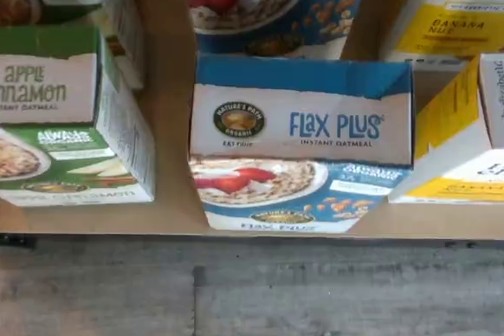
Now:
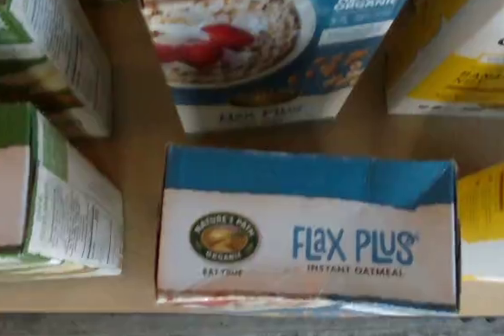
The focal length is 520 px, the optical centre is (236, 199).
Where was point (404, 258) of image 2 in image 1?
[373, 134]
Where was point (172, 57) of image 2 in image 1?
[199, 2]
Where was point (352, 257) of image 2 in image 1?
[334, 134]
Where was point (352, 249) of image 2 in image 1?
[335, 129]
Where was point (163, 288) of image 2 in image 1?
[194, 153]
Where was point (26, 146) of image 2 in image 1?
[94, 54]
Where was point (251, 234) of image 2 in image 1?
[259, 117]
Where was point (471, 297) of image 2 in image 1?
[452, 222]
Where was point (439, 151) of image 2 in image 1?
[424, 100]
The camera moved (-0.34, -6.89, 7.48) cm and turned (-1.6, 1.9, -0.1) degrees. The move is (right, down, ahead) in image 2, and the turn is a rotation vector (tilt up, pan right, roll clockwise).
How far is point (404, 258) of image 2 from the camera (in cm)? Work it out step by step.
Same point in image 1: (373, 134)
Lens distortion: small
Corrected for the turn = (373, 134) rotated by (1.6, -1.9, 0.1) degrees = (355, 120)
Parallax in y = 120 - 258 = -138 px
Pixels from centre = 120 - 199 = -79 px
Depth = (focal length × move down - pixels from centre × move ahead) / parallax = (520 × (-6.89) - (-79) × 7.48) / (-138) = (-3582.8 - (-590.92)) / (-138) = -2991.88 / (-138) = 21.7 cm
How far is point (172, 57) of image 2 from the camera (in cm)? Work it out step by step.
Same point in image 1: (199, 2)
Lens distortion: small
Corrected for the turn = (199, 2) rotated by (1.6, -1.9, 0.1) degrees = (181, -15)
Parallax in y = -15 - 57 = -72 px
Pixels from centre = -15 - 199 = -214 px
Depth = (focal length × move down - pixels from centre × move ahead) / parallax = (520 × (-6.89) - (-214) × 7.48) / (-72) = (-3582.8 - (-1600.72)) / (-72) = -1982.08 / (-72) = 27.5 cm
